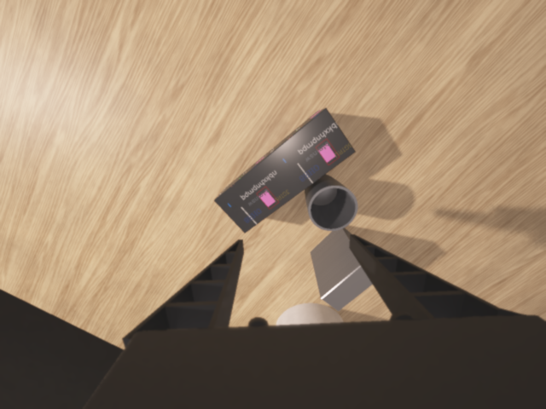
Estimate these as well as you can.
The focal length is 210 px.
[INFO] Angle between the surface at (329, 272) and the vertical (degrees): 0°
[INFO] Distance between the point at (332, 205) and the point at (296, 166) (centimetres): 7.8 centimeters
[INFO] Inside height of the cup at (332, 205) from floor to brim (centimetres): 5.9 centimeters
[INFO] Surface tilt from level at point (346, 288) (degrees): 0°
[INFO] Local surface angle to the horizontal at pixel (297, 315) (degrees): 88°
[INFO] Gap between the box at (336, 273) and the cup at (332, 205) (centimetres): 2.9 centimeters
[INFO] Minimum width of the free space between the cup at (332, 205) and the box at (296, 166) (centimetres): 0.5 centimeters
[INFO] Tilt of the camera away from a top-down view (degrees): 20°
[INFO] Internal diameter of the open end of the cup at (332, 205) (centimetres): 4.2 centimeters
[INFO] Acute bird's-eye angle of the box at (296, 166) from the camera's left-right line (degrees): 39°
